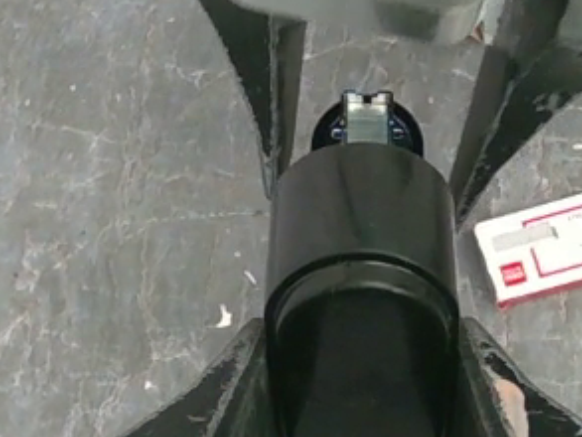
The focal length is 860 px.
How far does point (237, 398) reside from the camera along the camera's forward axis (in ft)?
0.34

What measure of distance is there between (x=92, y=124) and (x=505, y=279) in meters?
0.23

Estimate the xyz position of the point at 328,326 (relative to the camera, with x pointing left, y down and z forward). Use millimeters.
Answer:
(-5, 15, 118)

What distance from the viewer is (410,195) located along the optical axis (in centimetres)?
12.6

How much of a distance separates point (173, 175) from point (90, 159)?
0.154 ft

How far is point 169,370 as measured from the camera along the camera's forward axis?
0.40 meters

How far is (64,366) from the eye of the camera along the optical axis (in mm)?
417

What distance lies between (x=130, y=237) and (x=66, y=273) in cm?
3.6

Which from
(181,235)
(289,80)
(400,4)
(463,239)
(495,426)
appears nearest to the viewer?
(495,426)

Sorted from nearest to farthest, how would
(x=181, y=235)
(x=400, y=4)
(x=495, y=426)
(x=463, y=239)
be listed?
(x=495, y=426) < (x=400, y=4) < (x=463, y=239) < (x=181, y=235)

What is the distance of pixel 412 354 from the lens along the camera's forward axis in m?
0.12

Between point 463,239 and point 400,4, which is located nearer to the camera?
point 400,4

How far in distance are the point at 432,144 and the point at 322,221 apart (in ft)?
0.97

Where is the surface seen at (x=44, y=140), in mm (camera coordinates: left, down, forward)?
(126, -41, 460)

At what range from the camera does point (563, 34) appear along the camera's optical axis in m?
0.17

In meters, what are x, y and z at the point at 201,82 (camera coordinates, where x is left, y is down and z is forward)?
(0.045, -0.070, 0.449)

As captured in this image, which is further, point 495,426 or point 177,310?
point 177,310

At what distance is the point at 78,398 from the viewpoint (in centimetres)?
41.0

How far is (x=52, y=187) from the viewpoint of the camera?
17.71 inches

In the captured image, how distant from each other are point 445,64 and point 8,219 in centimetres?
23.3

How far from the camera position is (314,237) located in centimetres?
12.1

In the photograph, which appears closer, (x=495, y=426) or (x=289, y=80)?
(x=495, y=426)

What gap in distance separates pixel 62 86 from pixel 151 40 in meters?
0.05
